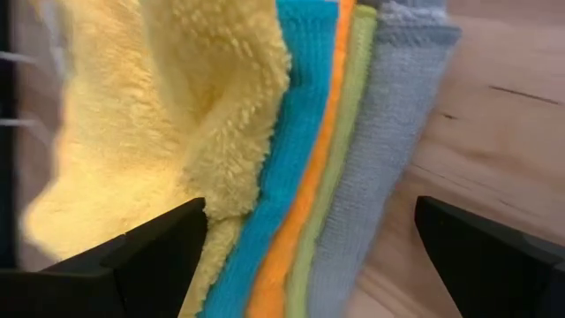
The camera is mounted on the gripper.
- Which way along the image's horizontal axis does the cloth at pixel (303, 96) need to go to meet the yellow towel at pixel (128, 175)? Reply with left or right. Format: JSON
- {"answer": "left"}
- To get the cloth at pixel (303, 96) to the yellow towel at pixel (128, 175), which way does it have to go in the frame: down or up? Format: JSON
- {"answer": "down"}
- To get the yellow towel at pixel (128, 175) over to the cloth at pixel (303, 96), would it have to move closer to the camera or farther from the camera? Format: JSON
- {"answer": "closer"}
